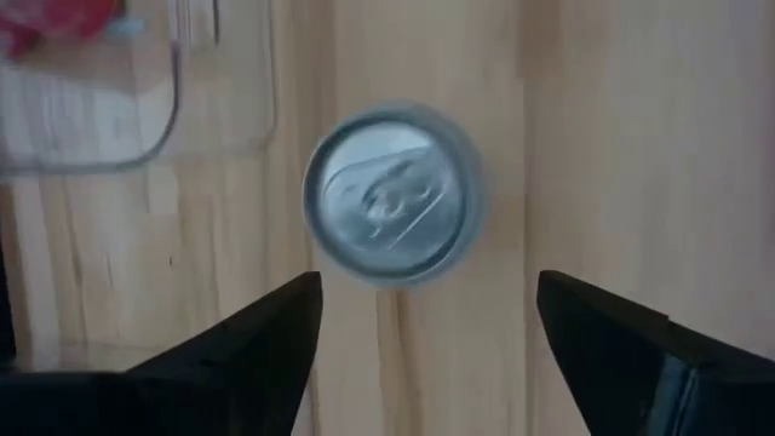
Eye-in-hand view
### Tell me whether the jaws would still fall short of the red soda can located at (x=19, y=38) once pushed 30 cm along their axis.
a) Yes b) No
b) No

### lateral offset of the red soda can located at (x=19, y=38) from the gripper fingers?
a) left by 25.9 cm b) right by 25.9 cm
a) left by 25.9 cm

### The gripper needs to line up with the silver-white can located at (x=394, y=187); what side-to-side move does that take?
left by 0.9 cm

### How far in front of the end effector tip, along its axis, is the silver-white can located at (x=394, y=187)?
2.3 cm

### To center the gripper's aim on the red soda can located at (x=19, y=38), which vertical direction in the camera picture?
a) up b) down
a) up

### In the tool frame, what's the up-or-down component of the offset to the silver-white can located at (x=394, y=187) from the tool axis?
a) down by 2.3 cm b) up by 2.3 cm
b) up by 2.3 cm

